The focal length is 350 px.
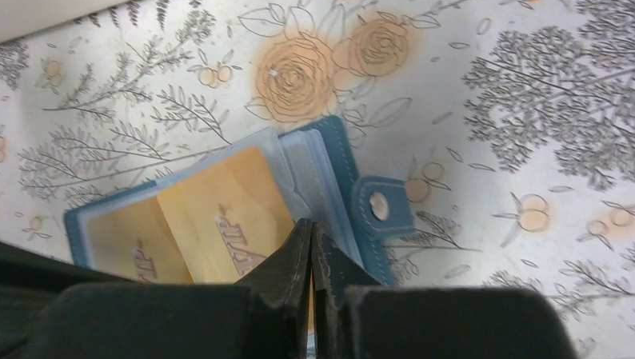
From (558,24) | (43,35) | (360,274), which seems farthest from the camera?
(43,35)

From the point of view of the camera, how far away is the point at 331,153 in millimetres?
158

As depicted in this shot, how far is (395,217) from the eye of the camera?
6.05 inches

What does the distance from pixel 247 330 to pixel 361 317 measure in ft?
0.036

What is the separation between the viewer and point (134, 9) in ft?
0.630

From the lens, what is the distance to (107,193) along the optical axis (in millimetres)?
193

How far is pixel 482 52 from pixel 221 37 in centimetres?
12.5

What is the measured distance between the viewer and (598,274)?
0.135 meters

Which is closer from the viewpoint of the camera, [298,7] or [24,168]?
[298,7]

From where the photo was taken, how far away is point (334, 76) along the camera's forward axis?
0.163 metres

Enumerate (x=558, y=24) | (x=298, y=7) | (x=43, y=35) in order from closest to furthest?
(x=558, y=24) < (x=298, y=7) < (x=43, y=35)

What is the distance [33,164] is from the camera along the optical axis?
0.207 meters

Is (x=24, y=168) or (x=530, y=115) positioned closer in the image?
(x=530, y=115)

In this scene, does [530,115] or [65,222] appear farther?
[65,222]

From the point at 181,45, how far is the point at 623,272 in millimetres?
225

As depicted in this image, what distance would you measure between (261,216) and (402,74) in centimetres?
9.0

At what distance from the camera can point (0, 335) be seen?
101 mm

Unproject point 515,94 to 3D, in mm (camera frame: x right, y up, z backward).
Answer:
(82, 35, -144)

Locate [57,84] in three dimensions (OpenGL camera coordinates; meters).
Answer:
(-0.155, 0.057, -0.204)

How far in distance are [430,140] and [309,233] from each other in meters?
0.069

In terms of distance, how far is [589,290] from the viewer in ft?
0.443

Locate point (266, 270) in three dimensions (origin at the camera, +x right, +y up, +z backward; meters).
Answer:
(-0.013, -0.024, -0.089)
